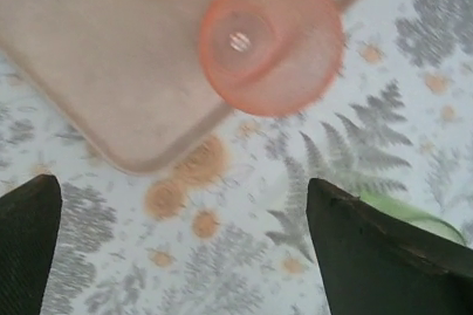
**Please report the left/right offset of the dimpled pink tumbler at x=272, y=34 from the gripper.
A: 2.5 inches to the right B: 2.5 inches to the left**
A

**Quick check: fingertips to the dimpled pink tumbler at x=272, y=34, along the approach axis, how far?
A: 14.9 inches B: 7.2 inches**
B

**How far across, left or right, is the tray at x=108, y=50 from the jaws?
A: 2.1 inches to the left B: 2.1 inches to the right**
A

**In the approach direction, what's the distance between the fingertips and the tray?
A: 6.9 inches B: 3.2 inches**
A

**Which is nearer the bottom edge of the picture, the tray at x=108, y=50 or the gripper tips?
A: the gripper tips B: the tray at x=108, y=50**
A

